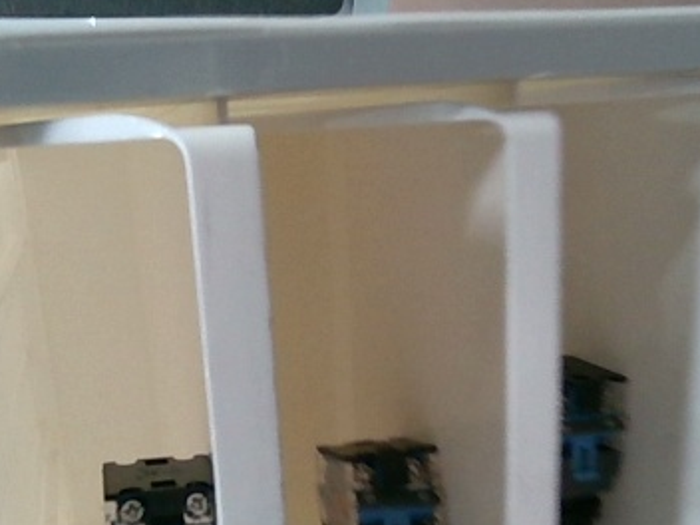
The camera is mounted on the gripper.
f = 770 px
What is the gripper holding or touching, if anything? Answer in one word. Nothing
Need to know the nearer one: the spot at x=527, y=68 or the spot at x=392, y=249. the spot at x=527, y=68
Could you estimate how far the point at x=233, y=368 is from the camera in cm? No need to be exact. around 13 centimeters
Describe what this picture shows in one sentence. It is a blurry close-up of pale compartments with white upright dividers below a grey horizontal bar, with small dark parts sitting inside them.
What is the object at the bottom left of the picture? It is a small black part with metal screws on it, which looks like an electrical component.
